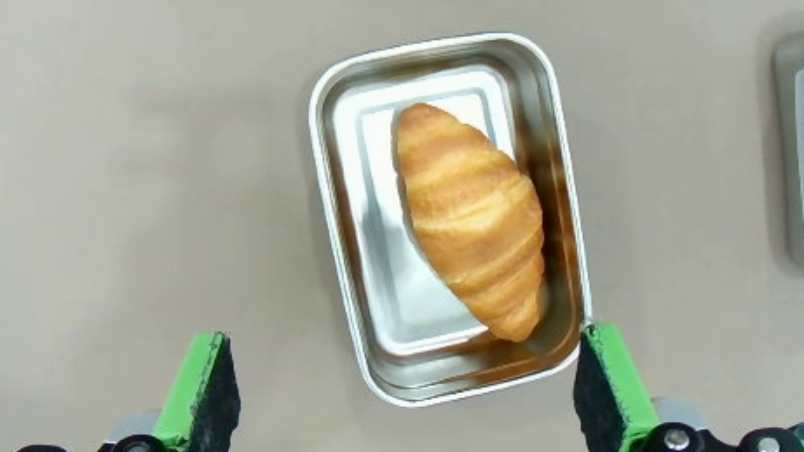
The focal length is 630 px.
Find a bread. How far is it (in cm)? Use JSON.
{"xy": [473, 205], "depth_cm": 32.0}
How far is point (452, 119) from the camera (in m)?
0.34
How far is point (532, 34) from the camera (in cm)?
36.6
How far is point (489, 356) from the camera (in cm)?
35.9
